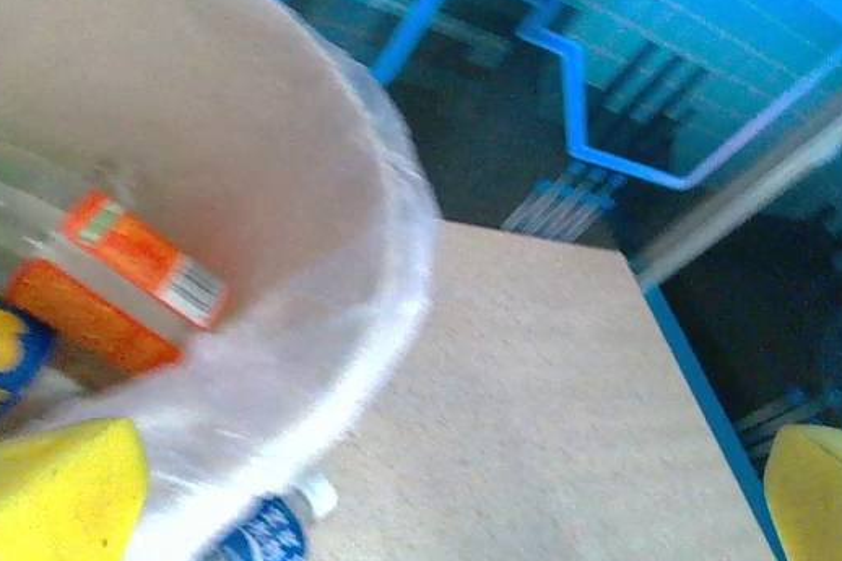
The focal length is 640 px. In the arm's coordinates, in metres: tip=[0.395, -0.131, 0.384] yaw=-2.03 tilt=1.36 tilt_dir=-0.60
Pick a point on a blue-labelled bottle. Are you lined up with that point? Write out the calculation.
Blue-labelled bottle: pixel (247, 560)
Going straight down, the gripper lands: below the image
Error right in the image ≈ 0.061 m
Error up in the image ≈ 0.089 m
Image right, in the arm's axes = (cos(yaw), sin(yaw)) = (cos(-2.03), sin(-2.03)) = (-0.443, -0.896)
Image up, in the arm's axes = (-sin(yaw), cos(yaw)) = (0.896, -0.443)
Move = error right × image right + error up × image up = 0.061 × (-0.443, -0.896) + 0.089 × (0.896, -0.443) = (0.053, -0.094) m
Goal = tip + move = (0.395, -0.131) + (0.053, -0.094) = (0.448, -0.225) m
Distance to move = √(0.053² + (-0.094)²) = 0.108 m
Lined up (within 0.02 m)? 0.108 ≥ 0.02, so no
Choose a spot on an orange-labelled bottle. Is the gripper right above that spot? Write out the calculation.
Orange-labelled bottle: pixel (121, 293)
Going straight down, the gripper lands: below the image
Error right in the image ≈ -0.058 m
Error up in the image ≈ 0.128 m
Image right, in the arm's axes = (cos(yaw), sin(yaw)) = (cos(-2.03), sin(-2.03)) = (-0.443, -0.896)
Image up, in the arm's axes = (-sin(yaw), cos(yaw)) = (0.896, -0.443)
Move = error right × image right + error up × image up = -0.058 × (-0.443, -0.896) + 0.128 × (0.896, -0.443) = (0.140, -0.005) m
Goal = tip + move = (0.395, -0.131) + (0.140, -0.005) = (0.535, -0.136) m
Distance to move = √(0.140² + (-0.005)²) = 0.140 m
Lined up (within 0.02 m)? 0.140 ≥ 0.02, so no
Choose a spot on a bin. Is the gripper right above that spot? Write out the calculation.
Bin: pixel (275, 109)
Going straight down, the gripper lands: below the image
Error right in the image ≈ -0.033 m
Error up in the image ≈ 0.210 m
Image right, in the arm's axes = (cos(yaw), sin(yaw)) = (cos(-2.03), sin(-2.03)) = (-0.443, -0.896)
Image up, in the arm's axes = (-sin(yaw), cos(yaw)) = (0.896, -0.443)
Move = error right × image right + error up × image up = -0.033 × (-0.443, -0.896) + 0.210 × (0.896, -0.443) = (0.203, -0.063) m
Goal = tip + move = (0.395, -0.131) + (0.203, -0.063) = (0.598, -0.194) m
Distance to move = √(0.203² + (-0.063)²) = 0.213 m
Lined up (within 0.02 m)? 0.213 ≥ 0.02, so no
